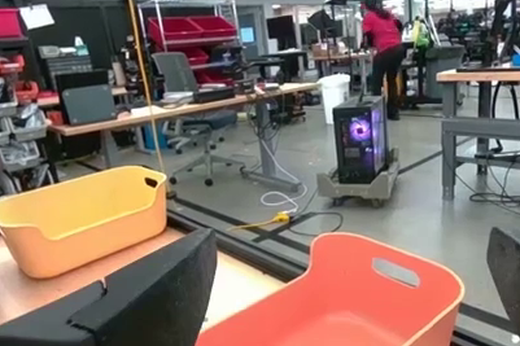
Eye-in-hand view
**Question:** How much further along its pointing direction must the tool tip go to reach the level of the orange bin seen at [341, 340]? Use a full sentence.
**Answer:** Along the tool axis, the orange bin seen at [341, 340] sits beyond the tool tip by 18.4 cm.

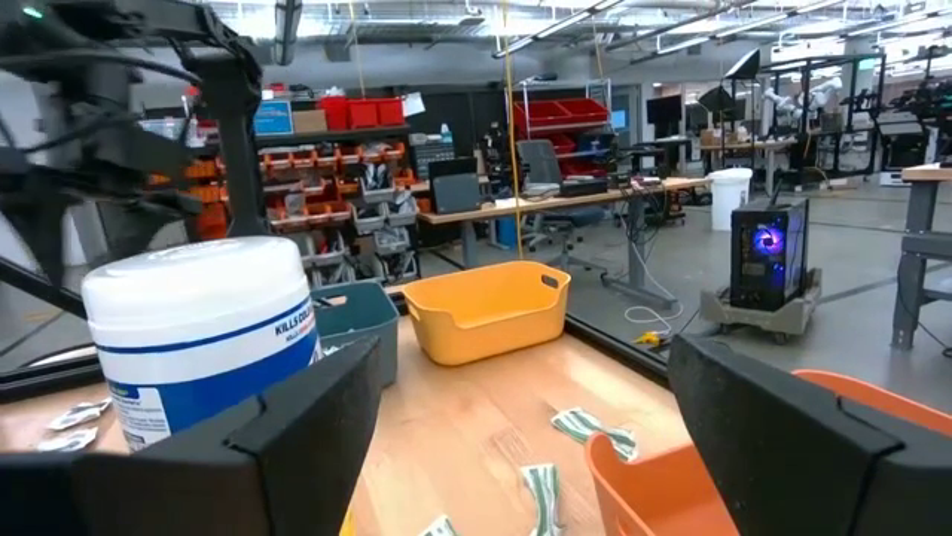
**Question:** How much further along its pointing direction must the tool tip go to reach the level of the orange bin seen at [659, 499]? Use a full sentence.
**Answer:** Along the tool axis, the orange bin seen at [659, 499] sits beyond the tool tip by 14.1 cm.

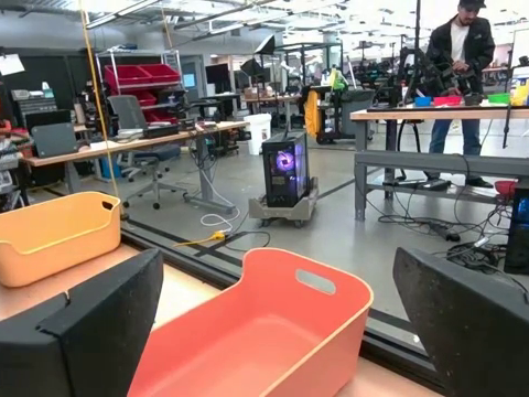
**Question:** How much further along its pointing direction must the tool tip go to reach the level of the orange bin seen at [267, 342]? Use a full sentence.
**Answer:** Along the tool axis, the orange bin seen at [267, 342] sits beyond the tool tip by 18.3 cm.

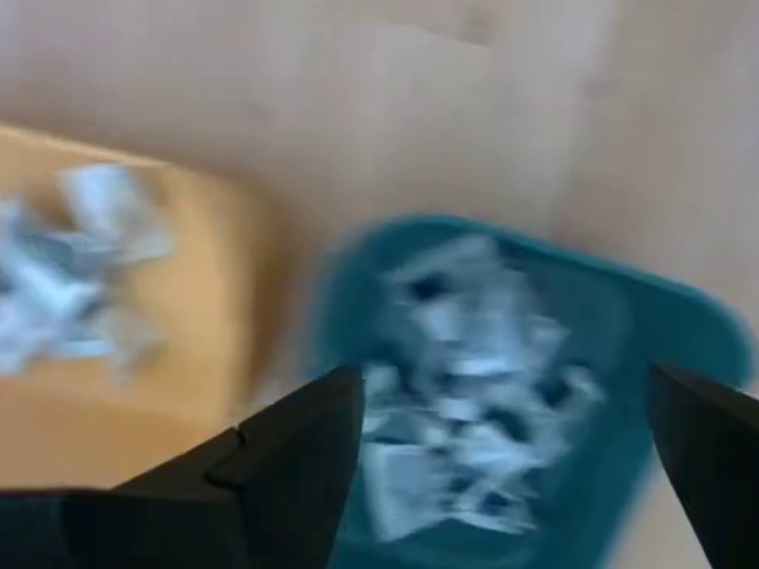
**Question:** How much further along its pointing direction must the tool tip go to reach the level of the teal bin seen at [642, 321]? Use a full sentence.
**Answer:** Along the tool axis, the teal bin sits beyond the tool tip by 11.1 cm.

